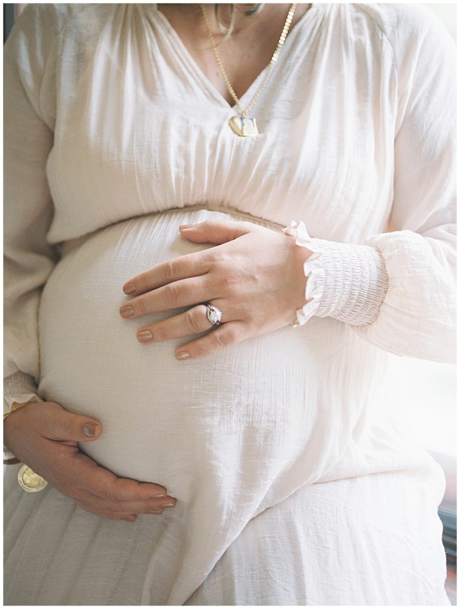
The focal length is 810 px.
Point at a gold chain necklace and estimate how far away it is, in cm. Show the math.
Location: (244, 118)
Edges: (241, 135), (291, 4)
Apparent span = √((291 - 241)² + (135 - 4)²) = 140 px
Actual span ≈ 13.5 cm
Distance from the camera = focal length · actual span / apparent span = 810 · 13.5 / 140 = 78.1 cm
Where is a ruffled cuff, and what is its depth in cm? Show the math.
Location: (340, 280)
Edges: (286, 226), (378, 315)
Apparent span = √((378 - 286)² + (315 - 226)²) = 128 px
Actual span ≈ 11.5 cm
Distance from the camera = focal length · actual span / apparent span = 810 · 11.5 / 128 = 72.8 cm
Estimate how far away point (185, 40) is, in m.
0.814
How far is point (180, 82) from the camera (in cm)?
78.9
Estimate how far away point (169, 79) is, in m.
0.786
